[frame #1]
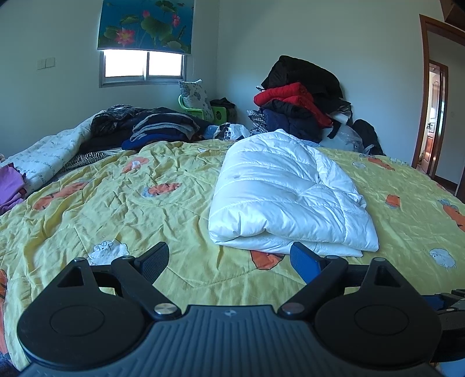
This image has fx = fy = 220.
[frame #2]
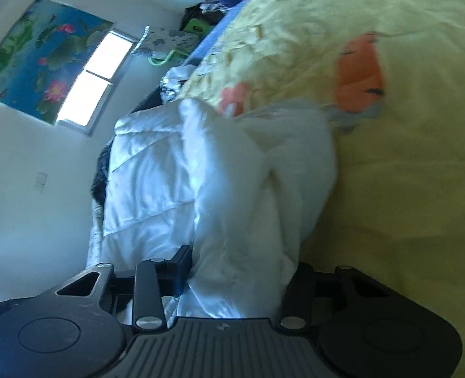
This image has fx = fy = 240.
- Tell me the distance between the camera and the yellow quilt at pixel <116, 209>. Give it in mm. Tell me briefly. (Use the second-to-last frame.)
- I'd estimate 380 mm.
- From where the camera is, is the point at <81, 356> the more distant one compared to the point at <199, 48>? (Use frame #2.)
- nope
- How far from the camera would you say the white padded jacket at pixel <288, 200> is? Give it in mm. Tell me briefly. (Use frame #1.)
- That's 288 mm.
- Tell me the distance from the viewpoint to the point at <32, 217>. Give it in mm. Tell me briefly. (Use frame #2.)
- Looks like 1651 mm.
